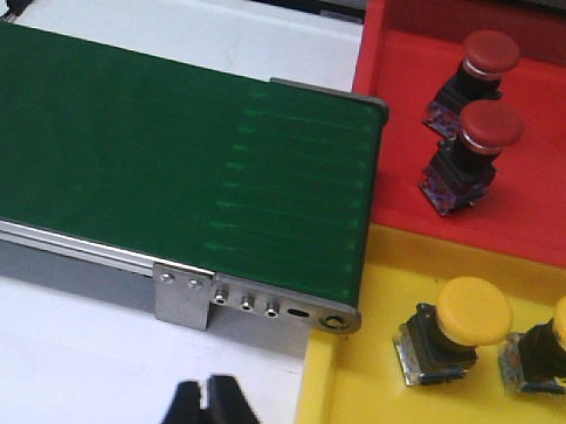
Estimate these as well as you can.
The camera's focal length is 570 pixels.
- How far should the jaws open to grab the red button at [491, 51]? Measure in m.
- Roughly 0.034 meters
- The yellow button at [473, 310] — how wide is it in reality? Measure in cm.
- Roughly 3.7 centimeters
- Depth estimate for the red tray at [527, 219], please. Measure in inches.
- Roughly 16.0 inches
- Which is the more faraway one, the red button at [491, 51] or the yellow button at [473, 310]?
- The red button
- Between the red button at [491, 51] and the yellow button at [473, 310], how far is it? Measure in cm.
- Roughly 19.8 centimeters
